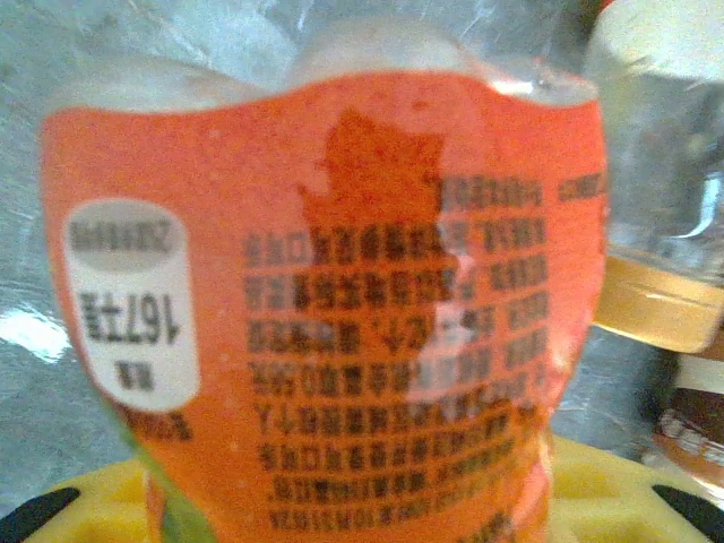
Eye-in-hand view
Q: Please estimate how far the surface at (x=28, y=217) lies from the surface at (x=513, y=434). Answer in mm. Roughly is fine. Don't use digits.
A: one hundred ten millimetres
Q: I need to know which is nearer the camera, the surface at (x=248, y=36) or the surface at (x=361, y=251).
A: the surface at (x=361, y=251)
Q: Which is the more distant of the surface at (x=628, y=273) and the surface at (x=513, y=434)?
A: the surface at (x=628, y=273)
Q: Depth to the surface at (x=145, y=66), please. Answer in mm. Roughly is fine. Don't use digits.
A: one hundred millimetres
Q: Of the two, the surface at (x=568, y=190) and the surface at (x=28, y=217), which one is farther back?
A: the surface at (x=28, y=217)
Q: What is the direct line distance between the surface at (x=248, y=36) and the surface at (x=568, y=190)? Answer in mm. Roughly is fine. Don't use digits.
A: eighty-three millimetres
